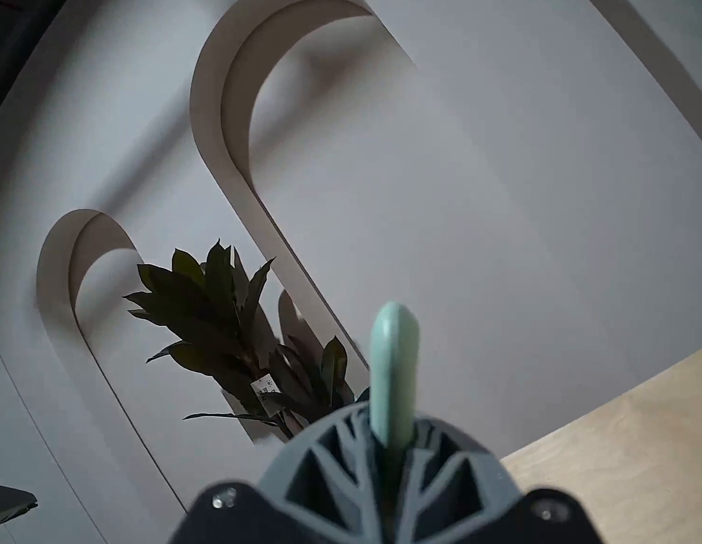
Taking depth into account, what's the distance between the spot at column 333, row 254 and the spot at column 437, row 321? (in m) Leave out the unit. 0.5
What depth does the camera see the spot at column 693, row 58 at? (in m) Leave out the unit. 1.2
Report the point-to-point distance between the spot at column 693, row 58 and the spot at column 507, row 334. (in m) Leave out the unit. 1.1
